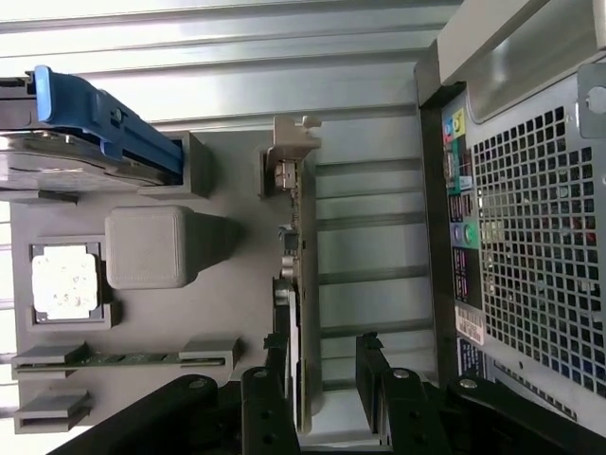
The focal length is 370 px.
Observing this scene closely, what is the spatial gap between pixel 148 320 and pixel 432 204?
0.217 metres

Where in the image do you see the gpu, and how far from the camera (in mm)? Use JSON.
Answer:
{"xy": [296, 275], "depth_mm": 191}

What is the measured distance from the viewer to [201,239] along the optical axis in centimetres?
15.5

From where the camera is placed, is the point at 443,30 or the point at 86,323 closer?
the point at 443,30

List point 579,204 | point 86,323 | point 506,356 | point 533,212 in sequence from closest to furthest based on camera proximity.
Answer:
point 579,204
point 533,212
point 506,356
point 86,323

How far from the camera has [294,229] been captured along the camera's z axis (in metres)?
0.201

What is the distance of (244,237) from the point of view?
0.881 feet

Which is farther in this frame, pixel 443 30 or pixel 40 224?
pixel 40 224

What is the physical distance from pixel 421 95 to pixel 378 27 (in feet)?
0.220

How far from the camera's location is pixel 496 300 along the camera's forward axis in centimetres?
20.5

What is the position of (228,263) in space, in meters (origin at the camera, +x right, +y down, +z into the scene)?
(-0.053, 0.022, 0.268)

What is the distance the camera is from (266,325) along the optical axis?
27.0cm

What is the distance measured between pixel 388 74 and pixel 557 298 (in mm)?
190

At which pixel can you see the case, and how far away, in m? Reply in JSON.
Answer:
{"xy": [530, 237], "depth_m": 0.174}

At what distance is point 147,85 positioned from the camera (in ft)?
0.894

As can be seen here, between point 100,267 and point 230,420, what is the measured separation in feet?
0.654

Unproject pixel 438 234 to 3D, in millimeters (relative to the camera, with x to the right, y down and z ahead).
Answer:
(94, 2, 256)

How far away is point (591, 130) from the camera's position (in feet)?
0.394

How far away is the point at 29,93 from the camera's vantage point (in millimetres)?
115
